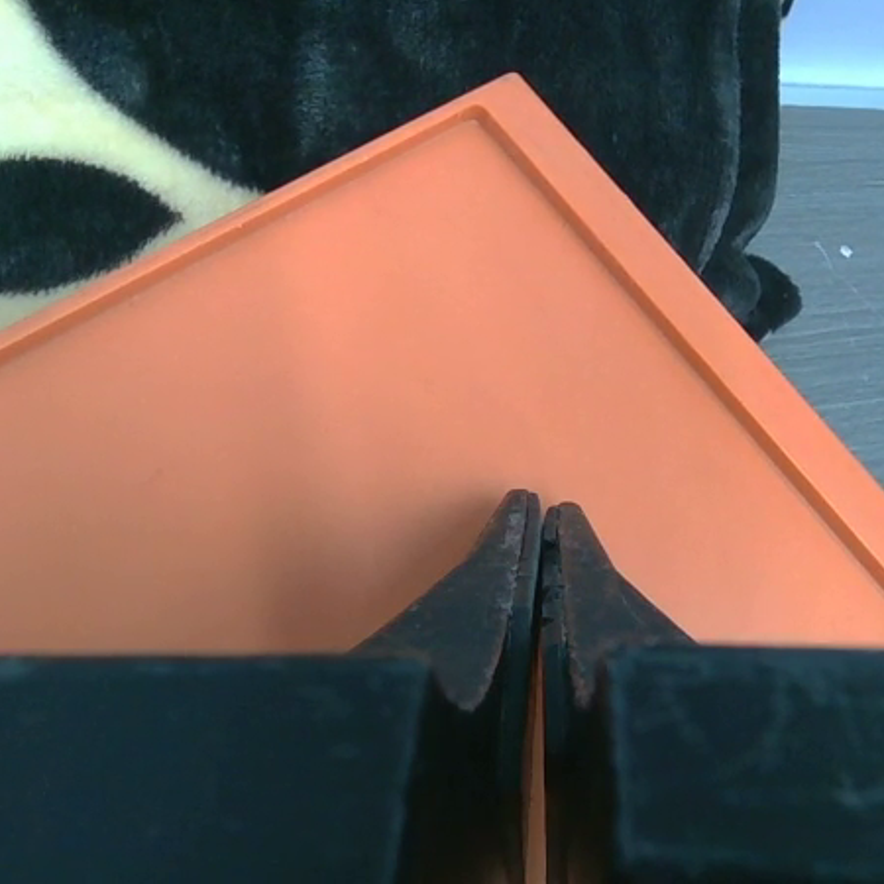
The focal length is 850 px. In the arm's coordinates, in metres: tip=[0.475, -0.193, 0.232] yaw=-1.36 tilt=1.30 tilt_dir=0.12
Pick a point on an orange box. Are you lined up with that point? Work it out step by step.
Orange box: at (189, 472)
Where the gripper would land if lowered vertically: (532, 519)
Offset right in the image ≈ -0.057 m
Offset up in the image ≈ 0.004 m
Image right, in the arm's axes = (cos(yaw), sin(yaw)) = (cos(-1.36), sin(-1.36)) = (0.209, -0.978)
Image up, in the arm's axes = (-sin(yaw), cos(yaw)) = (0.978, 0.209)
Move = offset right × image right + offset up × image up = -0.057 × (0.209, -0.978) + 0.004 × (0.978, 0.209) = (-0.008, 0.057) m
Goal = tip + move = (0.475, -0.193) + (-0.008, 0.057) = (0.467, -0.136) m
Distance to move = √((-0.008)² + 0.057²) = 0.058 m
Lined up (within 0.02 m)? 0.058 ≥ 0.02, so no
